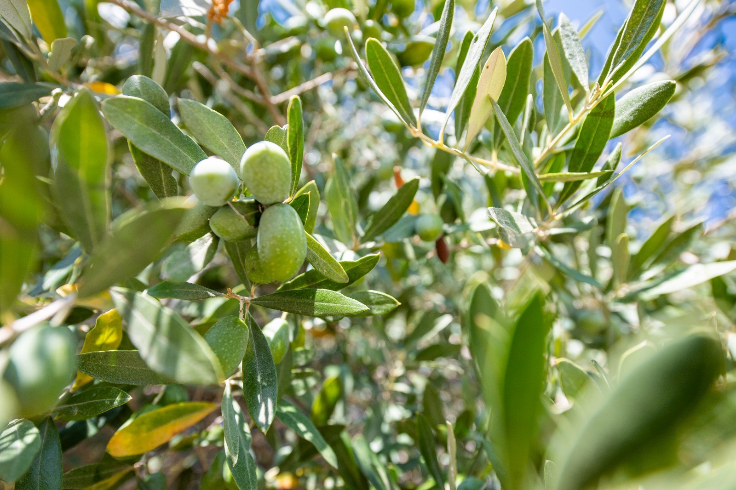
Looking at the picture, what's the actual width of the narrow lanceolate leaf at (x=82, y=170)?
1.4 centimetres
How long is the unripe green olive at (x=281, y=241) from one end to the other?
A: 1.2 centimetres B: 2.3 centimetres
B
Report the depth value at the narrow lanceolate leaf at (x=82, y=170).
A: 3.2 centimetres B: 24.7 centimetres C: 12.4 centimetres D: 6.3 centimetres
C
